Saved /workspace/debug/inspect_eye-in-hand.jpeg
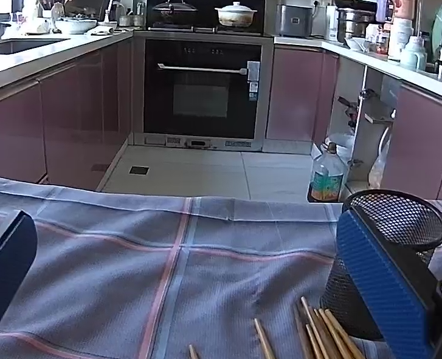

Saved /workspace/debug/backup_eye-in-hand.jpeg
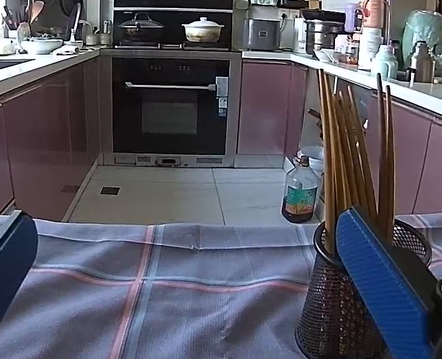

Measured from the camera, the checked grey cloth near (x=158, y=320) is 29 cm away.
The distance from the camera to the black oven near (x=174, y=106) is 235 cm.
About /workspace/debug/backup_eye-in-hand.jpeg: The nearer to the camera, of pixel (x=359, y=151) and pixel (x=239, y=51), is pixel (x=359, y=151).
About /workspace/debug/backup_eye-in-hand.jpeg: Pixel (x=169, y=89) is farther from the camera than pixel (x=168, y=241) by 189 cm.
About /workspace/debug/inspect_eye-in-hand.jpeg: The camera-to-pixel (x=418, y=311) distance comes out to 7 cm.
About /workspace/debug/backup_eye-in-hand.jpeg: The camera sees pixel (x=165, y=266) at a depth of 36 cm.
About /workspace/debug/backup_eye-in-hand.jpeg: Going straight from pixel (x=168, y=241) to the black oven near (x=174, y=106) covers 204 cm.
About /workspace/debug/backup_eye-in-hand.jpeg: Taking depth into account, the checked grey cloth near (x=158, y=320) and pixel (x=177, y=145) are 221 cm apart.
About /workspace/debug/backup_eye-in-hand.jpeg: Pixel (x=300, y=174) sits 184 cm from the camera.
